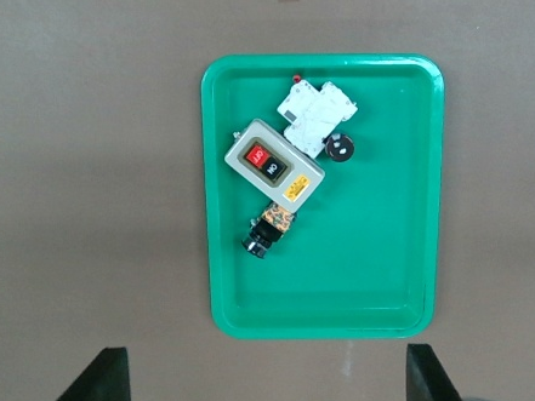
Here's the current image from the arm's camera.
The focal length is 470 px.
i need the depth for the green tray
I'd say 57.9 centimeters.

Would a 40 centimeters slot accommodate the green tray widthwise? Reply YES or NO.
YES.

